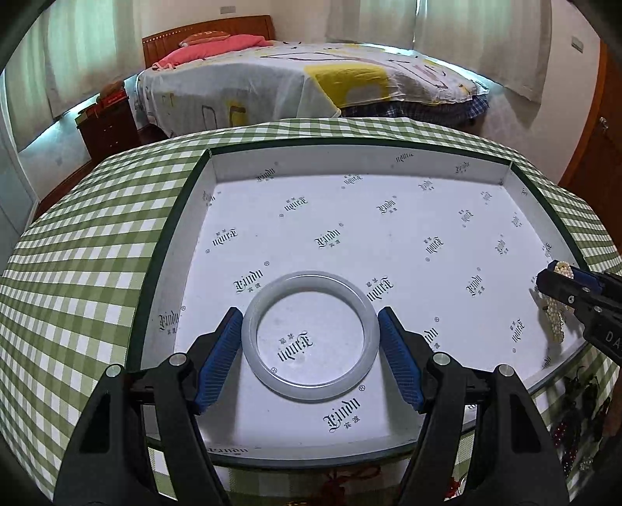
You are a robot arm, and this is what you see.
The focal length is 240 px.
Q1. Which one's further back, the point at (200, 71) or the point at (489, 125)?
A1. The point at (489, 125)

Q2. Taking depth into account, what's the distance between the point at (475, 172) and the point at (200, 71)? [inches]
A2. 29.6 inches

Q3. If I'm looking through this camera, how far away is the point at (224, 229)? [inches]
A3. 6.6 inches

